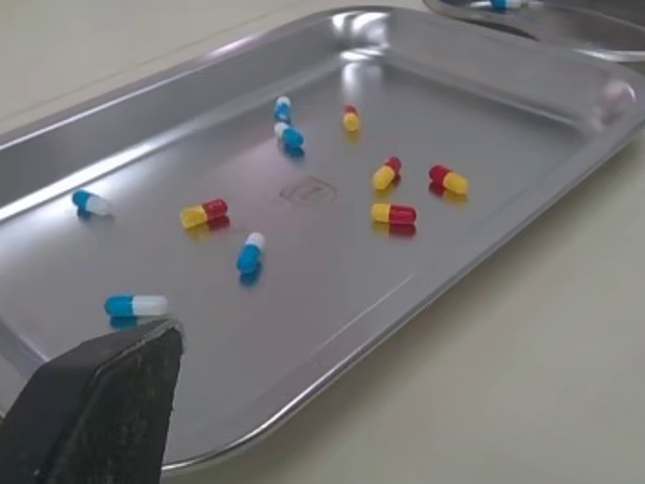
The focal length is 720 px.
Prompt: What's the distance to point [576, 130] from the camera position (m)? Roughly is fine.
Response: Looks like 0.33 meters.

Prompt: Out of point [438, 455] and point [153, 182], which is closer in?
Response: Point [438, 455], I think.

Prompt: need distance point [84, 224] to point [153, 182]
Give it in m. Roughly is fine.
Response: I'd say 0.04 meters.

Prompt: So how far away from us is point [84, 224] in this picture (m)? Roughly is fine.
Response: Its depth is about 0.30 meters.

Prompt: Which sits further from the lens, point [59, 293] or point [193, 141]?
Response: That would be point [193, 141].

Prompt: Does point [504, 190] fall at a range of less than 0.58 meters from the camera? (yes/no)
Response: yes

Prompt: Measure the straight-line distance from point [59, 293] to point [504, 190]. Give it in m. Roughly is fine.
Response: Approximately 0.18 meters.

